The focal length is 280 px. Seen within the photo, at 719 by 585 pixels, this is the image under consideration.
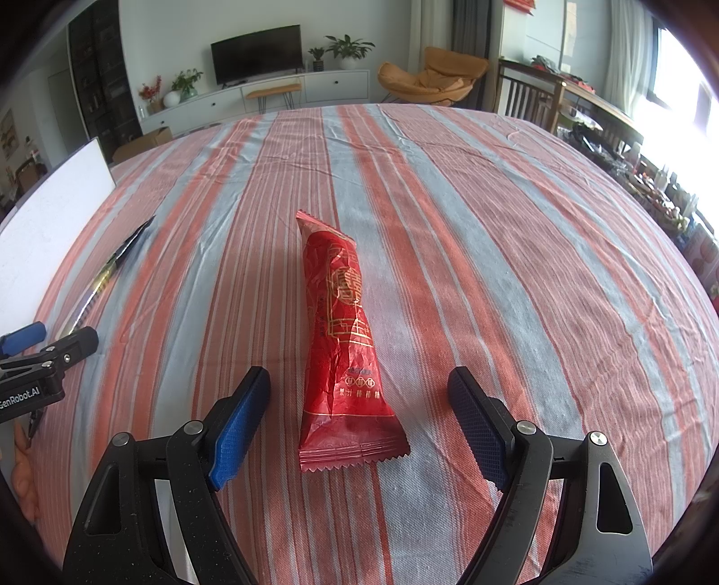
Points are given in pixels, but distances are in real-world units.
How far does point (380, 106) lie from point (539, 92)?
68.92 inches

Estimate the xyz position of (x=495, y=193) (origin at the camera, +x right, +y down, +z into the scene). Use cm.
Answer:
(13.2, -9.9, 22.6)

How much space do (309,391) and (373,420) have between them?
2.5 centimetres

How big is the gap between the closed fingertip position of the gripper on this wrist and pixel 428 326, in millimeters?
43

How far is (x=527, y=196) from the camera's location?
0.747ft

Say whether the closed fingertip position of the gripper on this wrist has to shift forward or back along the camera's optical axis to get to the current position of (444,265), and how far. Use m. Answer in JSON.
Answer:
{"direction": "forward", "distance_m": 0.036}

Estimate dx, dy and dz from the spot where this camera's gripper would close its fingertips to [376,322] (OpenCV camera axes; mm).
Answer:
(9, -24, 11)

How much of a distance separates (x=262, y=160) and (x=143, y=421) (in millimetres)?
281

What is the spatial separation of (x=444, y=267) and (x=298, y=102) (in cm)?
267.5

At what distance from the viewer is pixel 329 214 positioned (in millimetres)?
200

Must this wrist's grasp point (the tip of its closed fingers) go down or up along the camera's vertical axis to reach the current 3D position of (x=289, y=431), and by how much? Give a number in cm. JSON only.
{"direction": "down", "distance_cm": 2.0}

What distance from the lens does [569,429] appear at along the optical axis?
96mm

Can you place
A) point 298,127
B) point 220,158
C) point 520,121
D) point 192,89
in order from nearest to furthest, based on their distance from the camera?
point 220,158 → point 298,127 → point 520,121 → point 192,89

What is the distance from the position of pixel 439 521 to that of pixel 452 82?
6.723 feet

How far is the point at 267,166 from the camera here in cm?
26.4

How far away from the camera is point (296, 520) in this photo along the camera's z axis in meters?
0.081

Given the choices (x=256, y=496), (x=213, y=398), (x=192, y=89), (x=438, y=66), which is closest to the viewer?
(x=256, y=496)

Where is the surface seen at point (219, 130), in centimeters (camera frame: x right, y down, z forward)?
(-24.8, -30.4, 39.3)

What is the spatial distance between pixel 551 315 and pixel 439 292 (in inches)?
2.95

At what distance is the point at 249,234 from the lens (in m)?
0.190

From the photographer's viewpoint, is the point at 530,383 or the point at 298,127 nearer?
the point at 530,383

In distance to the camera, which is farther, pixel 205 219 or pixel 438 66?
pixel 438 66

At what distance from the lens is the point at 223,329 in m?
0.138

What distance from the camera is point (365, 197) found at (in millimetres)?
216

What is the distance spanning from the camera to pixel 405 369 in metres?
0.124

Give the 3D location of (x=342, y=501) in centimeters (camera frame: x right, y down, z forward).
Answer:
(-0.5, 8.0, 8.8)

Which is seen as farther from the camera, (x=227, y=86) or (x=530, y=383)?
(x=227, y=86)
